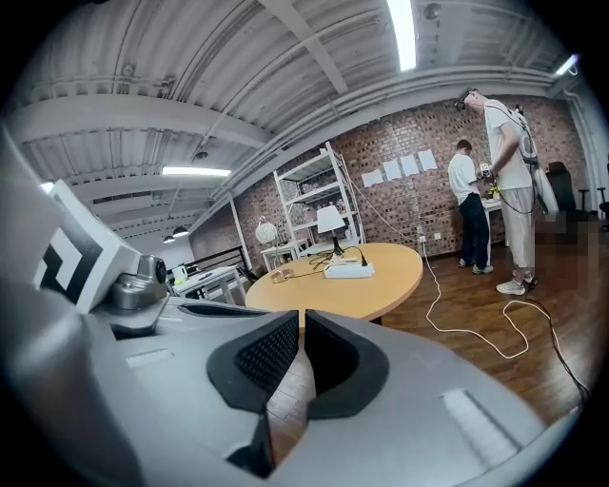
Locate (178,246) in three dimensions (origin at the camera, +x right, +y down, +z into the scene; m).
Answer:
(-4.906, 0.212, 4.579)

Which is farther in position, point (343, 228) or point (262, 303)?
point (343, 228)

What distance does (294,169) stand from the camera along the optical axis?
1.951 metres

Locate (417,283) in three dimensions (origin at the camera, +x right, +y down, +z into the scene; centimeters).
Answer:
(38.9, 14.6, 40.7)

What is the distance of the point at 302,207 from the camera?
9.107 ft

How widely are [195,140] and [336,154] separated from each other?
2351 millimetres

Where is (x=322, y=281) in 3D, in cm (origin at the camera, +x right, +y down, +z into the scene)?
(8.9, 19.1, 67.4)

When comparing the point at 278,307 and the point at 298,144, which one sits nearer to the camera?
the point at 278,307

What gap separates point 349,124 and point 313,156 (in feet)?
2.769

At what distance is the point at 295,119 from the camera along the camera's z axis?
2.151 metres

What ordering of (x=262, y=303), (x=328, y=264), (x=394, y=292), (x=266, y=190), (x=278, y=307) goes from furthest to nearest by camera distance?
(x=266, y=190)
(x=328, y=264)
(x=262, y=303)
(x=278, y=307)
(x=394, y=292)

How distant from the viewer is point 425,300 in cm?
112.3

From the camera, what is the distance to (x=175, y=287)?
4.478ft

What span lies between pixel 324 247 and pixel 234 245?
320.6 cm

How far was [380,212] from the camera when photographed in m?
2.084

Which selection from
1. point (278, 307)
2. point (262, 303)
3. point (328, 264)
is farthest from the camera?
point (328, 264)

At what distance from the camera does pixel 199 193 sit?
3532 millimetres

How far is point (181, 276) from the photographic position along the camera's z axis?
1.717 meters

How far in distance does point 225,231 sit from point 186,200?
154.4cm

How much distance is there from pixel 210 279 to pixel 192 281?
0.976 ft

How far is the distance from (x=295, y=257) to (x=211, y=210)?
3927mm

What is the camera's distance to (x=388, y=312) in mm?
1198

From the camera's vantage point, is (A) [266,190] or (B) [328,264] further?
(A) [266,190]
